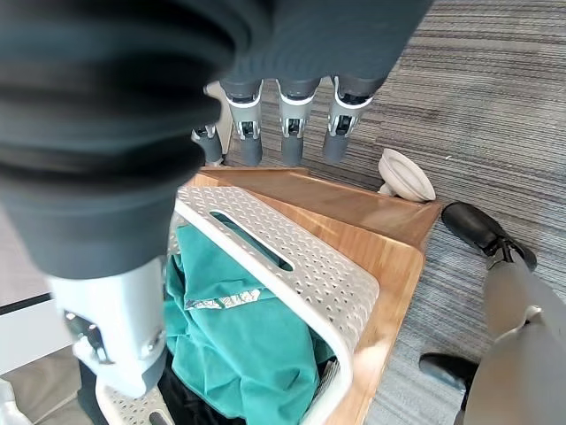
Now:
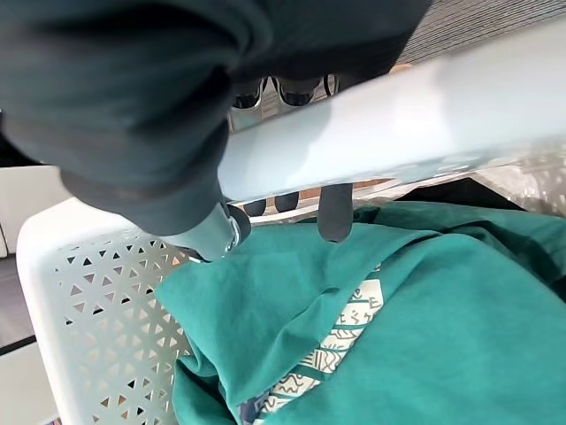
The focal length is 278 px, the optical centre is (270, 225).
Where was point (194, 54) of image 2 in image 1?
on the gripper
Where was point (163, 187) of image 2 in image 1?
on the gripper
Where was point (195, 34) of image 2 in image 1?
on the gripper
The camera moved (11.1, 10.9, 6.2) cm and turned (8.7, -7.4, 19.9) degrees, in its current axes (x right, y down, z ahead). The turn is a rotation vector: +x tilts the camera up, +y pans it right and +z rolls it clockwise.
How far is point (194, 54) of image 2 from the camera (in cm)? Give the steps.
Same point in image 1: it moves with the camera, so can't triangulate
Depth ≈ 4.0 cm
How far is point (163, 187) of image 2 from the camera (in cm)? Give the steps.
Same point in image 1: it moves with the camera, so can't triangulate
Depth ≈ 5.3 cm
